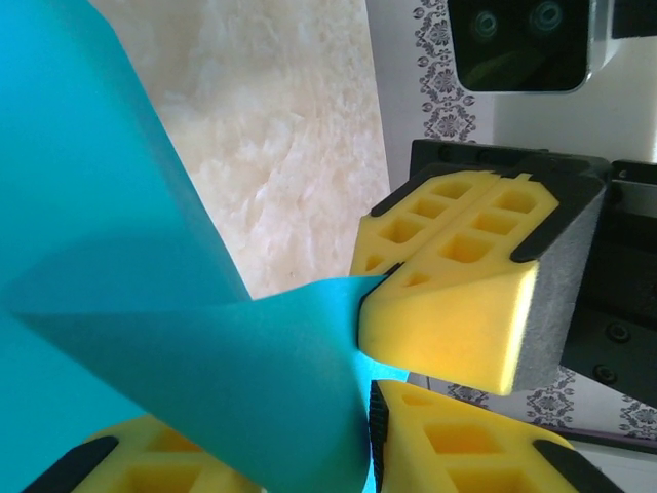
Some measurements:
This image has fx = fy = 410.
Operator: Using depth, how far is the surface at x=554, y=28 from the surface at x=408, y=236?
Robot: I'd say 7.0 cm.
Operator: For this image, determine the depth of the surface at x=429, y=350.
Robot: Close to 9.2 cm.
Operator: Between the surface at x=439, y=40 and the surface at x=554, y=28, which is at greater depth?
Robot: It's the surface at x=439, y=40.
